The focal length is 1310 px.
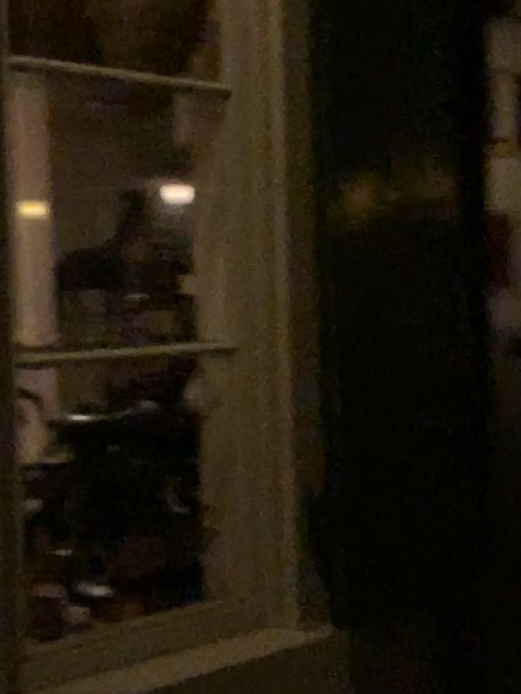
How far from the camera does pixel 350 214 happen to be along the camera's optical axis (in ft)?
7.98

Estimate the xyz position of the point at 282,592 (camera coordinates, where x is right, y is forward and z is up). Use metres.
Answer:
(0.04, 2.44, -0.46)

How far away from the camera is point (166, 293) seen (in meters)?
2.62

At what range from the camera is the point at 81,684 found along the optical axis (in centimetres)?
210

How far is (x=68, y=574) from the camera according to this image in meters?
2.34

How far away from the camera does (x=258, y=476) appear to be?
243 centimetres

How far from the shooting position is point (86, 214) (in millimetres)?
3536

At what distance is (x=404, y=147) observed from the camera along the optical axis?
98.5 inches

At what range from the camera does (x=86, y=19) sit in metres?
2.26

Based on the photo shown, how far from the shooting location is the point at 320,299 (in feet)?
7.94
